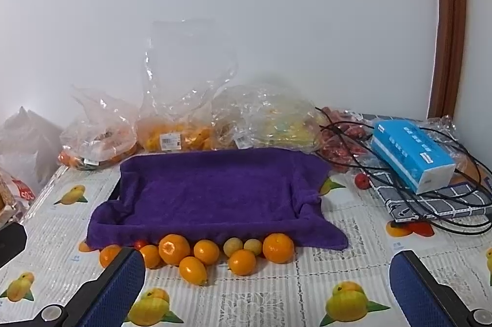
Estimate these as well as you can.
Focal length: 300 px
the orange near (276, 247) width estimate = 1.6 in
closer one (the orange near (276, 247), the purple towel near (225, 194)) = the orange
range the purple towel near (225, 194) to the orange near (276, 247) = 6.5 in
